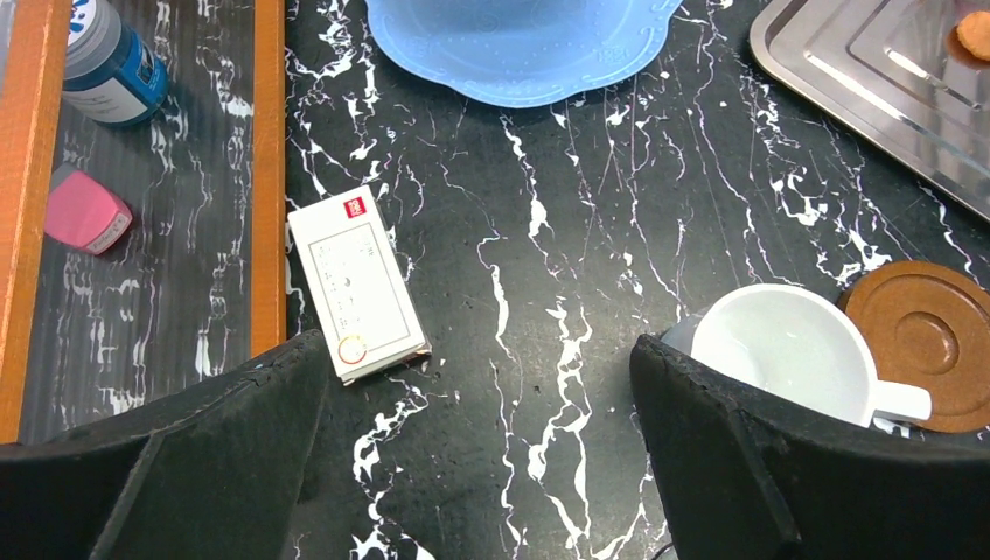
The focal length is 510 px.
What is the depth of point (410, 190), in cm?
35.9
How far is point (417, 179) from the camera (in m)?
0.362
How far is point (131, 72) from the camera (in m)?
0.331
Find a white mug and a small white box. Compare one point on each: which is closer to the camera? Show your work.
White mug: at (772, 337), depth ≈ 27.0 cm
Small white box: at (365, 312), depth ≈ 30.0 cm
Compare the depths: 27.0 < 30.0
Closer to the camera: white mug
